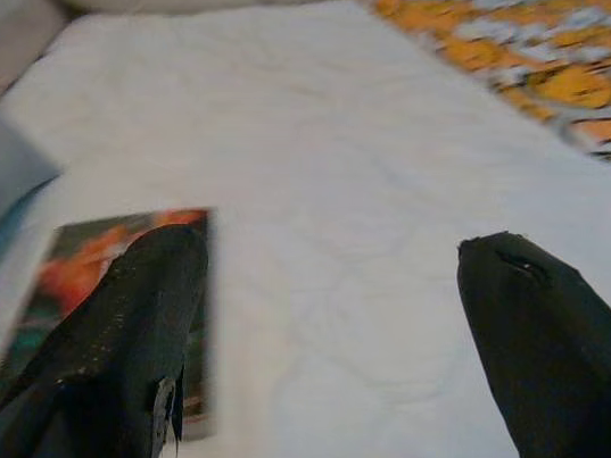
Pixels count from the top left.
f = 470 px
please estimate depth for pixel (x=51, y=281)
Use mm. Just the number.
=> 360
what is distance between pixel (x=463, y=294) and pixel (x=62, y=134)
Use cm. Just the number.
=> 59.0
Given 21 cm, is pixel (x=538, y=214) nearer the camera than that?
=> No
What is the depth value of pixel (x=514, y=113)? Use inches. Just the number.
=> 24.6
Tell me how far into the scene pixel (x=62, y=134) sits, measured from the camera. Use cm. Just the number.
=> 56.6
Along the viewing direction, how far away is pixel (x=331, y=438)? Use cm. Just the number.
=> 28.1
